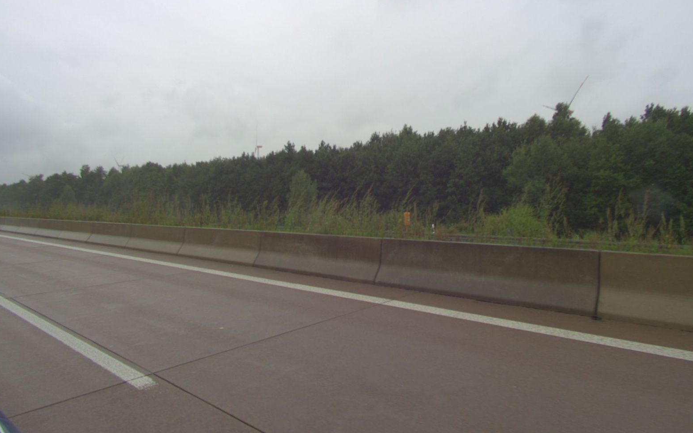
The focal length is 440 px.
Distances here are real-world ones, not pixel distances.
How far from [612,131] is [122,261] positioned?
2139 inches

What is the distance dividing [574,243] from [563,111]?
72744 millimetres

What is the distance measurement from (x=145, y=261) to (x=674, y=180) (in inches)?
1974

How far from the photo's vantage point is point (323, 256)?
8978mm

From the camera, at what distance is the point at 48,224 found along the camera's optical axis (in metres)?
20.9

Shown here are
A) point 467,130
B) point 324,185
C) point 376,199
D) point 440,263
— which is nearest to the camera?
point 440,263

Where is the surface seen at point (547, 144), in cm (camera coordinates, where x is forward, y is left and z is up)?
(5115, -2336, 804)

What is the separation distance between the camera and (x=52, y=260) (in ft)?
39.7

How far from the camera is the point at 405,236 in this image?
9.07 m

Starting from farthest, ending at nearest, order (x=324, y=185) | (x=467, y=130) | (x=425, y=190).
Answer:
(x=324, y=185) > (x=467, y=130) > (x=425, y=190)

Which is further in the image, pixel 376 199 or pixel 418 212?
pixel 418 212

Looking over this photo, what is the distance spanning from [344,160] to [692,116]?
149ft

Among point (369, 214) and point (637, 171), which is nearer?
point (369, 214)

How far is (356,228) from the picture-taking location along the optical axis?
29.4 feet

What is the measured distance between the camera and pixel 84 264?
1126 centimetres

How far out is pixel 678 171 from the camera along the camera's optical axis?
144ft

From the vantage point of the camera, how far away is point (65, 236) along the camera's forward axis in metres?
18.8

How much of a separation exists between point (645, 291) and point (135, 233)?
14.1 meters

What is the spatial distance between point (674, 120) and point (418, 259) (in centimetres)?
5791

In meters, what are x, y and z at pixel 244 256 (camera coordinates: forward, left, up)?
(10.69, 2.44, -0.94)

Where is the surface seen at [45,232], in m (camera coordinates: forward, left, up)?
(21.08, 14.32, -0.72)

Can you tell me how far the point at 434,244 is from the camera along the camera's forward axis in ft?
24.1

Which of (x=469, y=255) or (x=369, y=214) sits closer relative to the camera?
(x=469, y=255)
